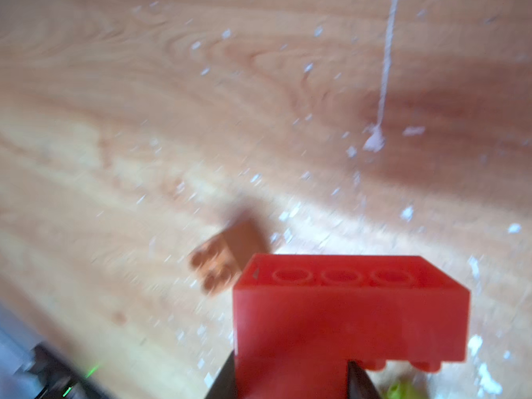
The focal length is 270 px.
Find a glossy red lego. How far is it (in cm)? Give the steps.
Pixel: (348, 308)
Opposite edges: (234, 354), (465, 354)
Apparent size = 465 - 234 = 231 px
True size: about 6.4 cm
Distance = focal length * true size / apparent size = 270 * 6.4 / 231 = 7.5 cm
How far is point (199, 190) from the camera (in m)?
0.215
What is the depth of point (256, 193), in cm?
19.4
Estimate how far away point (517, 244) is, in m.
0.136
